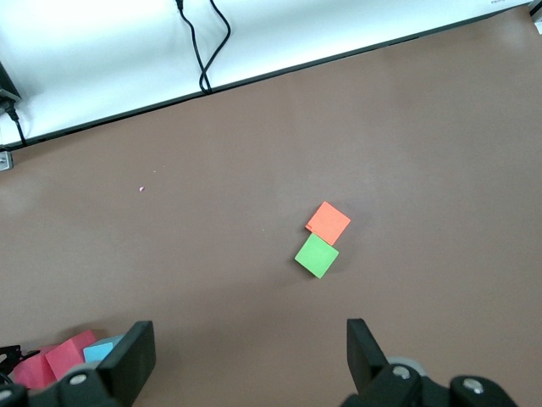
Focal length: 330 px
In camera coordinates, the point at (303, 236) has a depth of 65.6 cm.
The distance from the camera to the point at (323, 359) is 63.3 cm.
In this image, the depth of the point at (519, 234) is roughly 62.4 cm.
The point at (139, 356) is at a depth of 13.2 cm.
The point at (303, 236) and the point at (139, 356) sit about 53.7 cm from each other.
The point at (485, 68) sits 65.5 cm from the camera.
